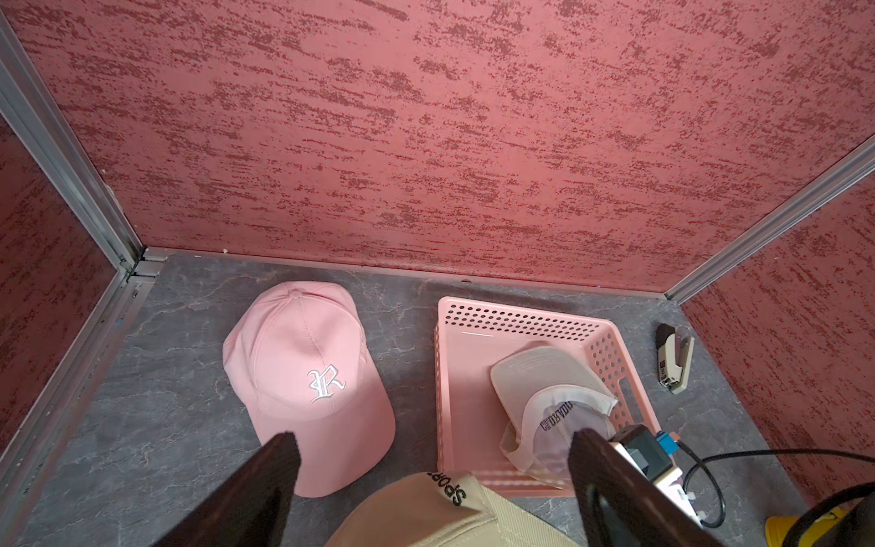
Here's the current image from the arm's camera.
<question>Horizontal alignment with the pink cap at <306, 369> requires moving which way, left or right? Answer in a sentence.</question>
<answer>With the gripper as reference, the pink cap at <306, 369> sits to the left.</answer>
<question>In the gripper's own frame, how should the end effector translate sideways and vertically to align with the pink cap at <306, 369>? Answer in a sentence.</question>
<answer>To center the pink cap at <306, 369> on the tool axis, the gripper moves 15.0 cm to the left and 17.3 cm down.</answer>
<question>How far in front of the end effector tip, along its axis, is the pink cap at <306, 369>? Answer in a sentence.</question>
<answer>The forward distance from the fingertips along the gripper's axis to the pink cap at <306, 369> is 21.3 cm.</answer>
